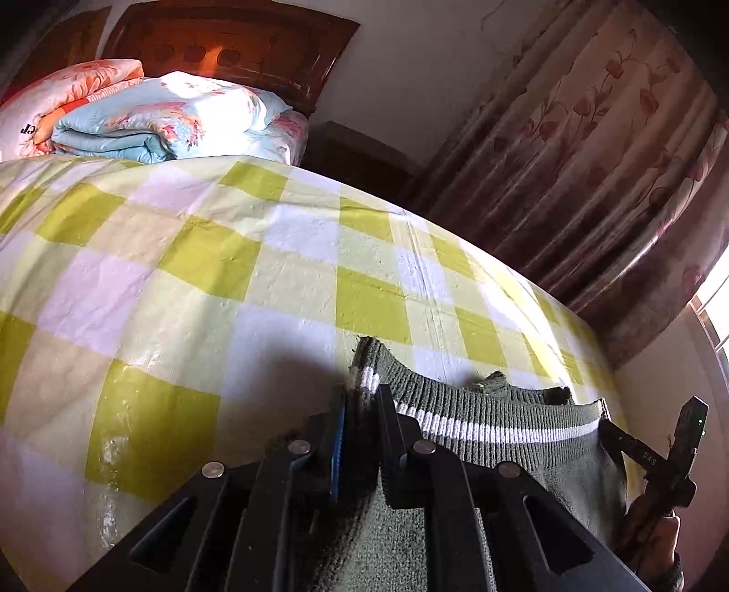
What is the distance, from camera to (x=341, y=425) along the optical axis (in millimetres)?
90

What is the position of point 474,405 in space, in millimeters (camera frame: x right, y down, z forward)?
(69, 53, 153)

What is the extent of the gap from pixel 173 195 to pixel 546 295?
0.551m

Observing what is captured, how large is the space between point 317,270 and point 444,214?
1.202 meters

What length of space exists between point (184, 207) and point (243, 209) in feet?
0.155

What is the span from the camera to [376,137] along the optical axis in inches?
52.95

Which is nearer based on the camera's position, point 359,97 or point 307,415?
point 307,415

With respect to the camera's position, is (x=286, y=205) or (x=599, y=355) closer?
(x=286, y=205)

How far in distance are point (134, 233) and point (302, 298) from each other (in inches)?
4.67

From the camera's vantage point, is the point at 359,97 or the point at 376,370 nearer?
the point at 376,370

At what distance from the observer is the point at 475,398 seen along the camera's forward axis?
0.517 ft

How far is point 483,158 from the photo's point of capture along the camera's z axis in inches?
39.60

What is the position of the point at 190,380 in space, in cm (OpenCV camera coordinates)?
(-7.8, 2.8, 11.0)

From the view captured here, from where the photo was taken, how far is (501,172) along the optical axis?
2.950ft

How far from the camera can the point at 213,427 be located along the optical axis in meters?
0.104

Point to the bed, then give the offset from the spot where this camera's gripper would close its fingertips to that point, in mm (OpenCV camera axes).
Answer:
(205, 283), offset (-86, -55, 10)

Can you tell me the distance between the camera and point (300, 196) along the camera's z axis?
0.772 feet

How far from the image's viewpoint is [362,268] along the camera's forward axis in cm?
21.3

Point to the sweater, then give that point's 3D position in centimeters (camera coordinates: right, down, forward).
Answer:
(479,424), at (7.1, 6.3, 14.8)
